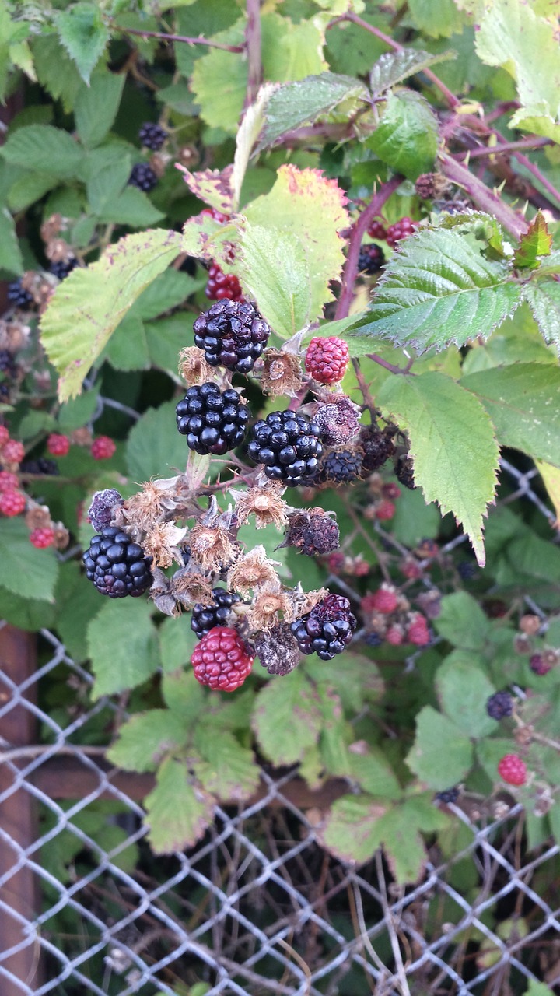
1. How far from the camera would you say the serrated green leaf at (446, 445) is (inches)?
about 11 inches
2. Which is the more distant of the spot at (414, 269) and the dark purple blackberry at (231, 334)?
the spot at (414, 269)
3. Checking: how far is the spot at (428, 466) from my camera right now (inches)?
about 11 inches
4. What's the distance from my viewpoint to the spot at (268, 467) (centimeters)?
about 23 centimeters
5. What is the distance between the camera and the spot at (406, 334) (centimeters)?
about 26 centimeters
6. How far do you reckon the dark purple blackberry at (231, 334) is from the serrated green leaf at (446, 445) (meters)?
about 0.08 meters
